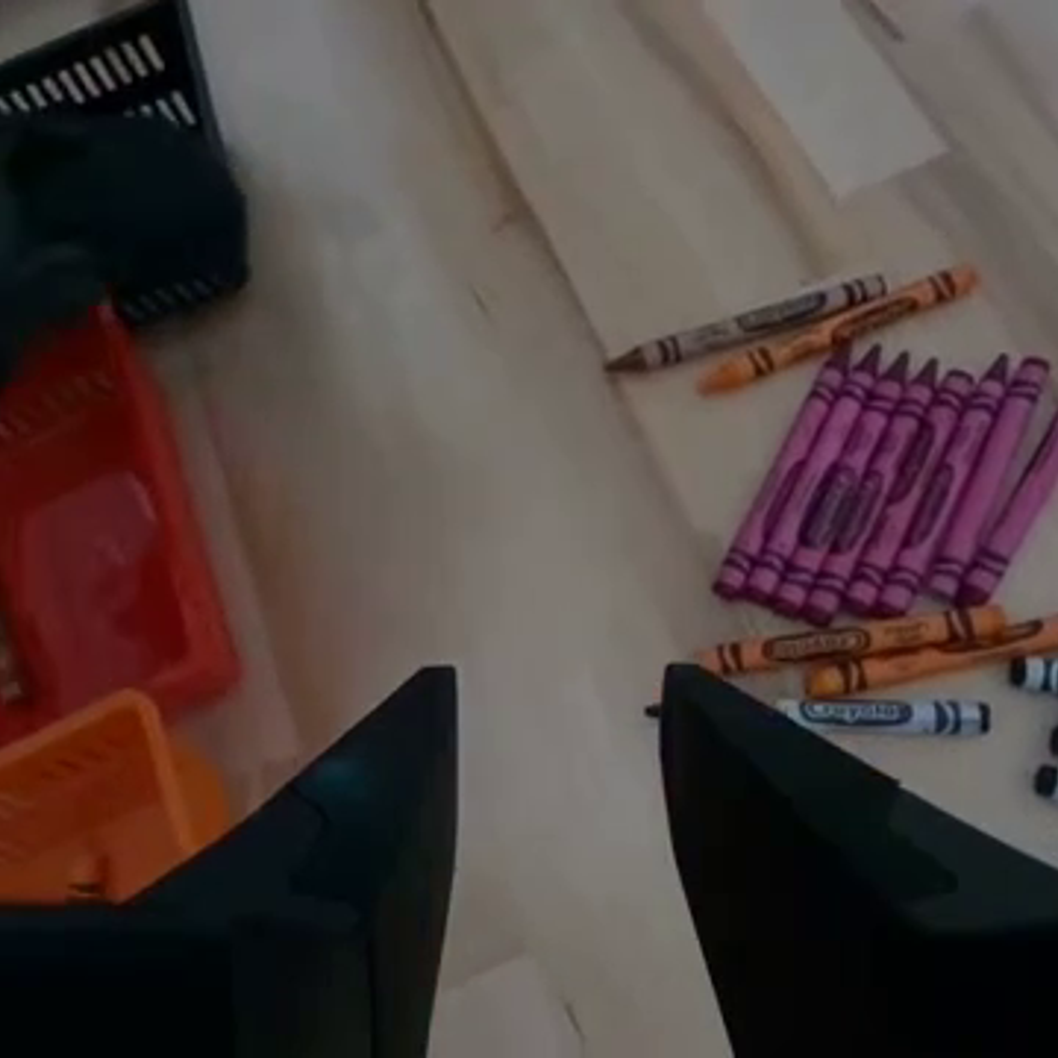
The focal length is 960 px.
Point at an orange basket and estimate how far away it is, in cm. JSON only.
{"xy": [57, 824], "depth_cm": 28.8}
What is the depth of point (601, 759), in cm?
27.8
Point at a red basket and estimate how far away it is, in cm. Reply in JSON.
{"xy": [83, 512], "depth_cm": 34.4}
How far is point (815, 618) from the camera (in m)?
0.28
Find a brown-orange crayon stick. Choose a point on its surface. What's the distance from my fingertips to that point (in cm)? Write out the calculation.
Where the fingertips would meet: pixel (561, 697), depth: about 10.9 cm
Brown-orange crayon stick: pixel (950, 283), depth: about 30.2 cm
Ahead = object depth - fingertip depth = 30.2 - 10.9 = 19.3 cm
Right of the fingertips: about 14.2 cm
Down from the fingertips: about -9.8 cm
Distance = sqrt(ahead^2 + right^2 + down^2) = sqrt(19.3^2 + 14.2^2 + (-9.8)^2) = 25.9 cm
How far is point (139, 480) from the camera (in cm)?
34.4
